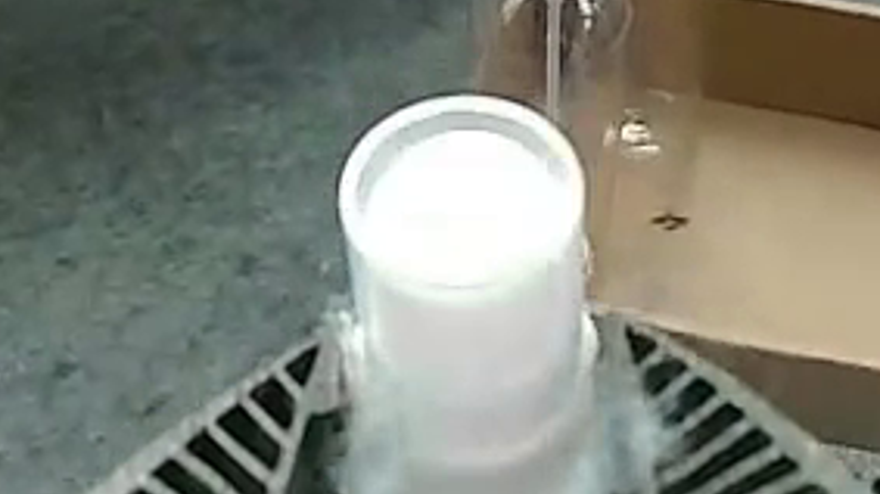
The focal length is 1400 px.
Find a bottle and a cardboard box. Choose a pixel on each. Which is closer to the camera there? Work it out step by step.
Bottle: pixel (458, 368), depth: about 11.0 cm
Cardboard box: pixel (859, 253), depth: about 40.1 cm
Depths: 11.0 < 40.1
Closer to the camera: bottle
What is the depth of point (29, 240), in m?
0.400
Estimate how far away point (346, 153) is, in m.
0.433
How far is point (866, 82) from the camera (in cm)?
43.5
